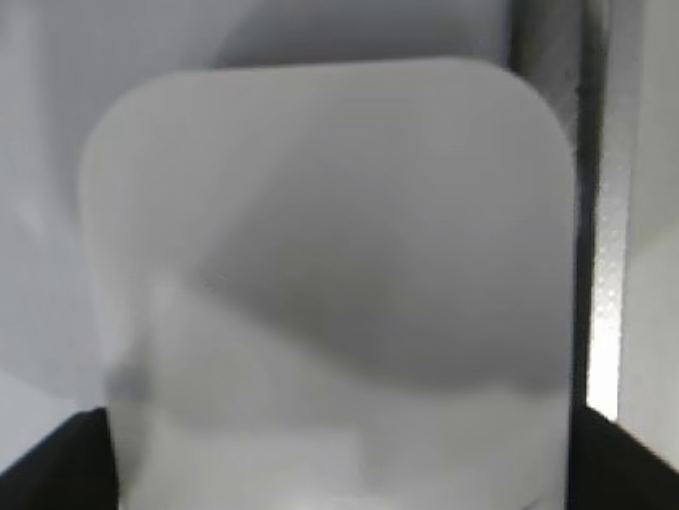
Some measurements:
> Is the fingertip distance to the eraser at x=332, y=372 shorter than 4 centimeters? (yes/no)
Yes.
